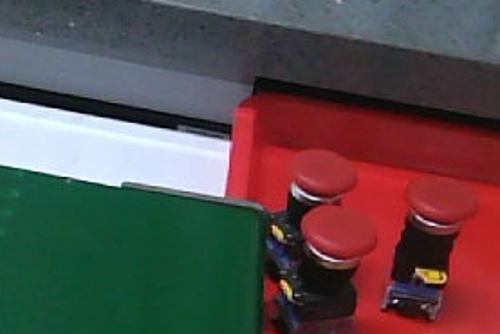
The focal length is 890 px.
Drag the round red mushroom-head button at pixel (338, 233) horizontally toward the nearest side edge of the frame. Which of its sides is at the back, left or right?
left
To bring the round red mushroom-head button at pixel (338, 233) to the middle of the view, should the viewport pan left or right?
right
